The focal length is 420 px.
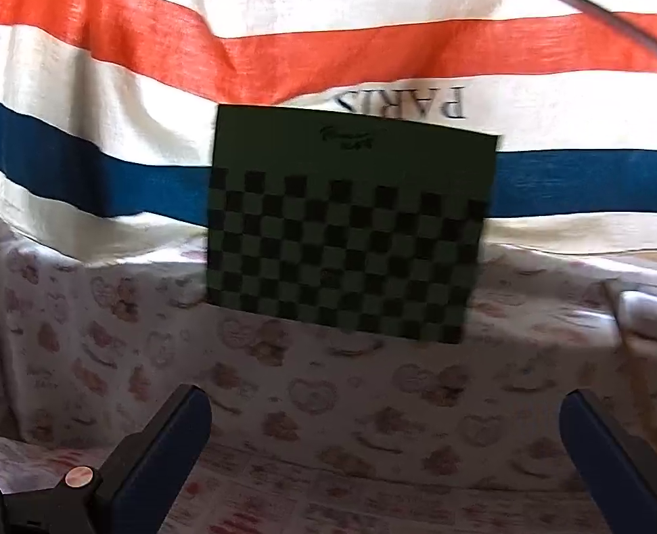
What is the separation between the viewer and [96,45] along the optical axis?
26.4 centimetres

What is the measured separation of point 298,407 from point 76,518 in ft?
0.849

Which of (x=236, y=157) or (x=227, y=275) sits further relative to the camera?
(x=227, y=275)

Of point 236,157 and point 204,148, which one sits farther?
point 204,148

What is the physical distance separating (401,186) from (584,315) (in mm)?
225

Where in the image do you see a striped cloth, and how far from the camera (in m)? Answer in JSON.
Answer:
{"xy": [316, 41], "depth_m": 0.290}

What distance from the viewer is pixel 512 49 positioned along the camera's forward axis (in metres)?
0.335

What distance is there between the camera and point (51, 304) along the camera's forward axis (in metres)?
0.339

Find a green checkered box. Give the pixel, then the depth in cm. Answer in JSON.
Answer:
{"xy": [344, 223], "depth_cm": 24.4}

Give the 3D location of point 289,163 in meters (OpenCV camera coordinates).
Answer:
(-0.024, -0.061, 0.240)

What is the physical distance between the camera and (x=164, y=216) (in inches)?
13.79

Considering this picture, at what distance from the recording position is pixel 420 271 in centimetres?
24.4

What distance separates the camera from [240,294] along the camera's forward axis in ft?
0.887

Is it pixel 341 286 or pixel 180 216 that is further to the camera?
pixel 180 216

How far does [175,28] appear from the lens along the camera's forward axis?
27.0 centimetres

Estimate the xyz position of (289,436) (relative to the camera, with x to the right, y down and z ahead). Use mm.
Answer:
(-34, 136, 315)

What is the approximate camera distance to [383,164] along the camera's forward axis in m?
0.230

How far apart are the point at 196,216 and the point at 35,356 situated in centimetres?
23.4

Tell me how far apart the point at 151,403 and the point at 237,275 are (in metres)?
0.154
